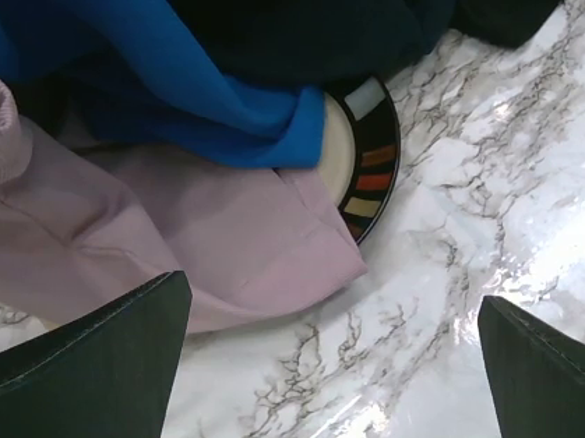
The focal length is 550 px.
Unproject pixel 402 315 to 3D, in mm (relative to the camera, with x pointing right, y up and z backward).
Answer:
(69, -61, -335)

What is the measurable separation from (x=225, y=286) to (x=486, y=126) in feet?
0.69

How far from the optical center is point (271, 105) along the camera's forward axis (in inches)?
14.85

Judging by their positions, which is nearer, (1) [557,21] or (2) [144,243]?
(2) [144,243]

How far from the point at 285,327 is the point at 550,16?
12.07 inches

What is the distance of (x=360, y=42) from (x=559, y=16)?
0.540 feet

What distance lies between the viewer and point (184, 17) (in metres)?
0.36

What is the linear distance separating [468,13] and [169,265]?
27.6cm

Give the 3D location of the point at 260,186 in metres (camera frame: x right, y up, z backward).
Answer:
(-0.021, 0.022, -0.385)

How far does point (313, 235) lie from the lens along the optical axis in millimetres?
345

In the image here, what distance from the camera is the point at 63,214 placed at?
0.31m

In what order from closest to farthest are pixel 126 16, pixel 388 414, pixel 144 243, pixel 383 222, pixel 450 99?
1. pixel 126 16
2. pixel 388 414
3. pixel 144 243
4. pixel 383 222
5. pixel 450 99

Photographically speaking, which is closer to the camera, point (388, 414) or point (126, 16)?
point (126, 16)

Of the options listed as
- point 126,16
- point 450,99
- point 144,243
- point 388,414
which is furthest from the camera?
point 450,99

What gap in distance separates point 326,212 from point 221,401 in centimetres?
13.6

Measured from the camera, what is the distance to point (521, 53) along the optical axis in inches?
15.59

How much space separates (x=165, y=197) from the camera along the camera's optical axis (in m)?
0.40

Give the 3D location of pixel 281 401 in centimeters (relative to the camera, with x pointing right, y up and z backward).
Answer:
(-0.6, -11.1, -33.2)

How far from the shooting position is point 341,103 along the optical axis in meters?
0.40

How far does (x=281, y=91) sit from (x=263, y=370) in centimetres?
18.9

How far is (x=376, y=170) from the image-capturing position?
1.174 feet

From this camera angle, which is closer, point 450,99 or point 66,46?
point 66,46

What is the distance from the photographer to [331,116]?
1.299ft
